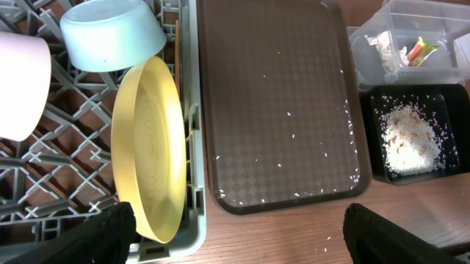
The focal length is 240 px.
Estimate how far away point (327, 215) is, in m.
0.412
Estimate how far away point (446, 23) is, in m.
0.509
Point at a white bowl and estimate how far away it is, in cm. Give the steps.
Position in the image: (22, 84)
Edge pixels: (25, 35), (25, 139)
Size in pixels = 139 - 35 = 104 px
True size ≈ 10.7 cm
Depth = focal length * true size / size in pixels = 240 * 10.7 / 104 = 24.7 cm
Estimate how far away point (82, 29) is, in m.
0.245
